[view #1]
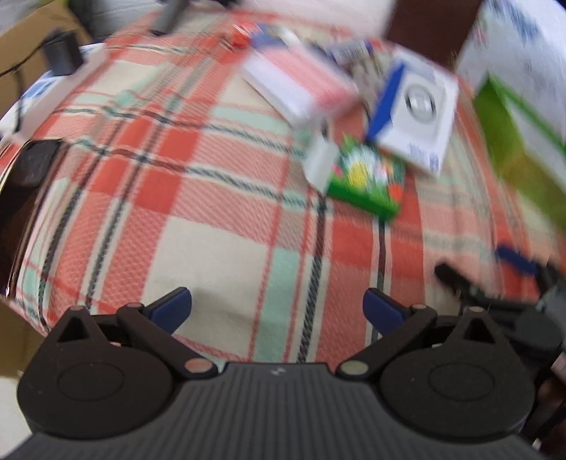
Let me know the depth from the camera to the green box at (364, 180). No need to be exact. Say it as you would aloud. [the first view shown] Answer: eighteen centimetres
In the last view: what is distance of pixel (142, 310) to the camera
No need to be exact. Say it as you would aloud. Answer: nine centimetres
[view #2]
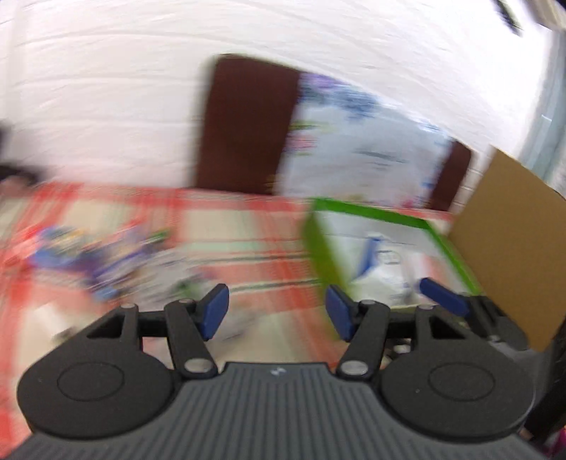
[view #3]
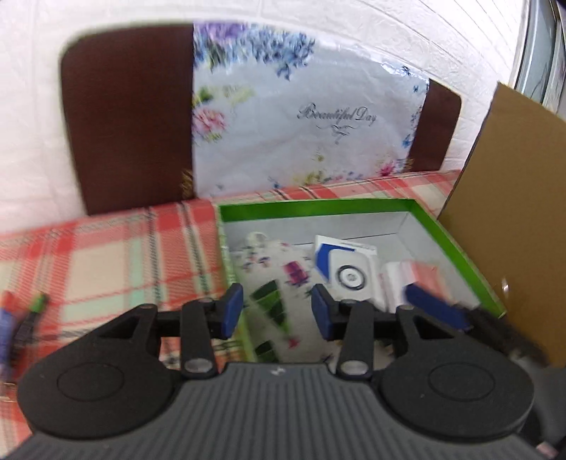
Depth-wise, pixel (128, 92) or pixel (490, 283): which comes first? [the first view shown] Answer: pixel (490, 283)
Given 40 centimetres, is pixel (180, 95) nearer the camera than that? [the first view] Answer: yes
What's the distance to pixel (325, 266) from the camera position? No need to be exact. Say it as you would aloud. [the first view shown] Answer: seventeen centimetres
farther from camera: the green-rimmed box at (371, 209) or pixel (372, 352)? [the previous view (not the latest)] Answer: the green-rimmed box at (371, 209)
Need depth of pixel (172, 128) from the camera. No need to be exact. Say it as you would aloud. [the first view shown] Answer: twenty-one centimetres
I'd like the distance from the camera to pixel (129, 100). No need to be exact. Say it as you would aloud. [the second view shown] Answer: thirty-four centimetres
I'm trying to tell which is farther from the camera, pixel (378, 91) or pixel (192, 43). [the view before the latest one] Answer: pixel (378, 91)
